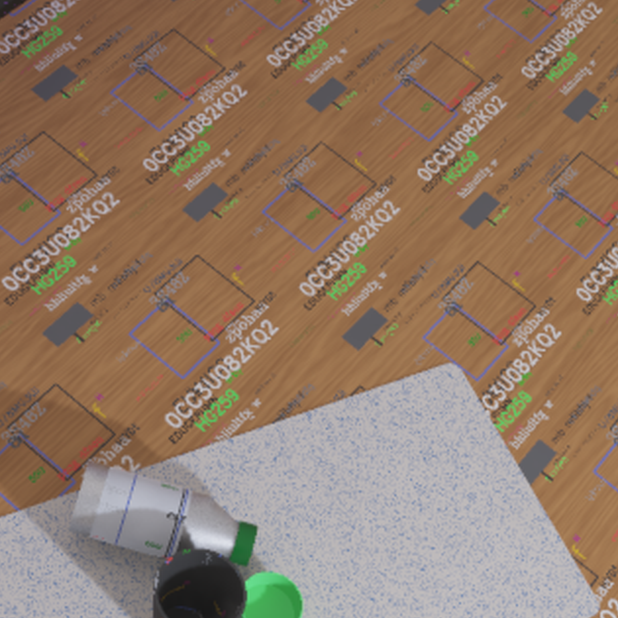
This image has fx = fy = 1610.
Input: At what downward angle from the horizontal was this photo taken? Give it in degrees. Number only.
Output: 55
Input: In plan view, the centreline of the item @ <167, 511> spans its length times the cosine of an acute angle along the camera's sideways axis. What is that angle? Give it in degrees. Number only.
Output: 11
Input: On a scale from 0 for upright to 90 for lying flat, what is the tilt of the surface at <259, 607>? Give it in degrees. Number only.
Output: 90
